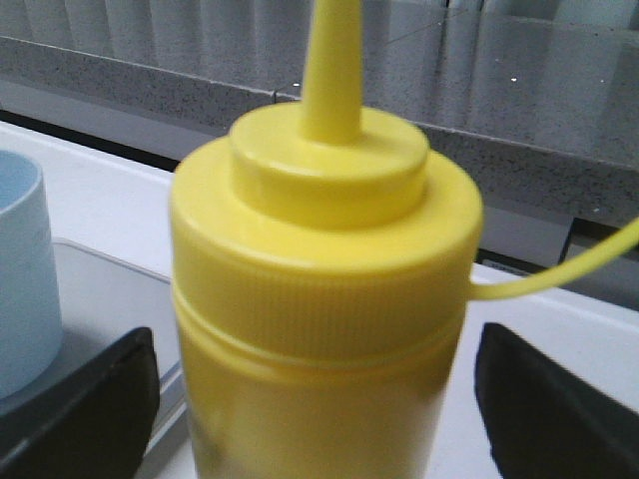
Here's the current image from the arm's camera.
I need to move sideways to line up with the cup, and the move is 11 centimeters to the left.
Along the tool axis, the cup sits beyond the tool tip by 6 centimeters.
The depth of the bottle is 8 centimeters.
